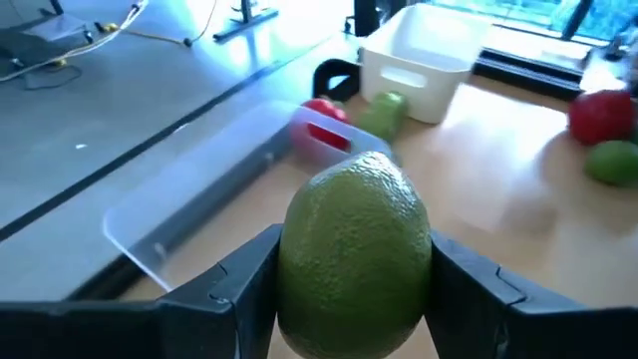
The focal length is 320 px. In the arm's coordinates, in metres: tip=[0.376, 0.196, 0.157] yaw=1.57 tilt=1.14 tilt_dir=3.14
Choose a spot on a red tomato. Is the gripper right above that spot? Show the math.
Red tomato: at (601, 123)
Spot straight below the gripper: (351, 239)
Gap right in the picture ~ 0.326 m
Gap up in the picture ~ 0.258 m
Picture right, in the arm's axes = (cos(yaw), sin(yaw)) = (cos(1.57), sin(1.57)) = (0.001, 1.000)
Picture up, in the arm's axes = (-sin(yaw), cos(yaw)) = (-1.000, 0.001)
Move = gap right * picture right + gap up * picture up = 0.326 * (0.001, 1.000) + 0.258 * (-1.000, 0.001) = (-0.258, 0.326) m
Target = tip + move = (0.376, 0.196) + (-0.258, 0.326) = (0.118, 0.522) m
Length of the move = sqrt((-0.258)**2 + 0.326**2) = 0.416 m
Lined up (within 0.02 m)? 0.416 >= 0.02, so no
